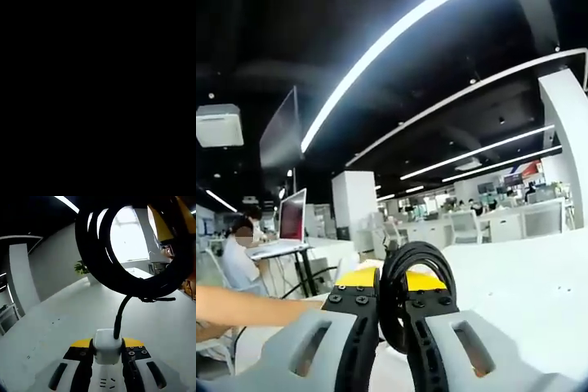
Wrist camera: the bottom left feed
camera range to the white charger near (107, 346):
8.3 centimetres.
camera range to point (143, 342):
15.2 centimetres.
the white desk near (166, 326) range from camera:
16.2 centimetres.
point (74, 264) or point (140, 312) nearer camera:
Point (140, 312).
